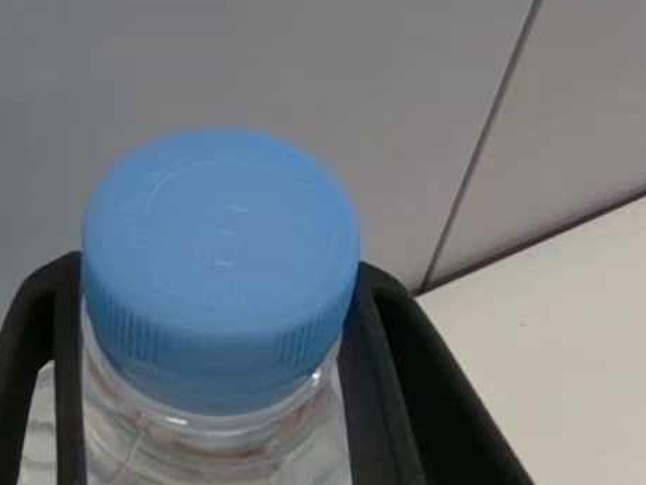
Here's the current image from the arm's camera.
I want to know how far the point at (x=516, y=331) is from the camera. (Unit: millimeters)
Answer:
371mm
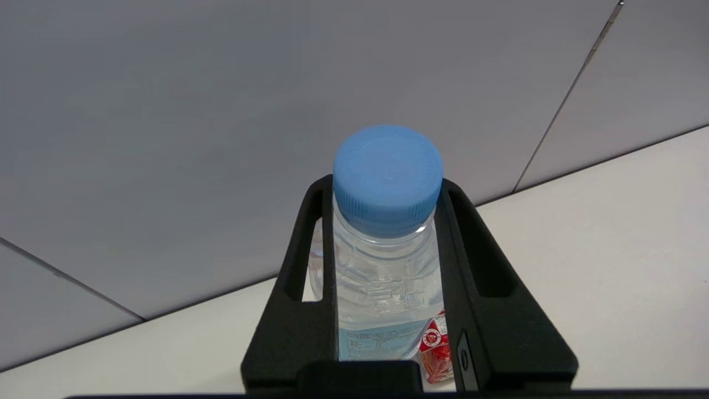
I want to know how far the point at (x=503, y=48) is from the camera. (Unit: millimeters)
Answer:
228mm
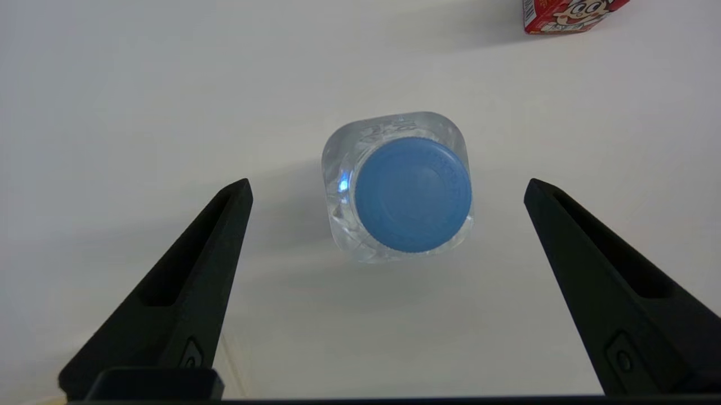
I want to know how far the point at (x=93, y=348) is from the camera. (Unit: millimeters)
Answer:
64mm
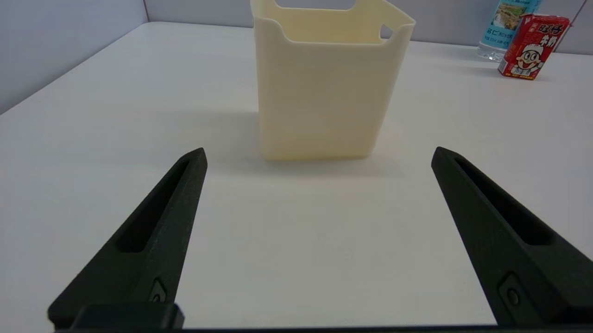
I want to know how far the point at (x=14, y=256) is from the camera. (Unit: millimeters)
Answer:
190mm
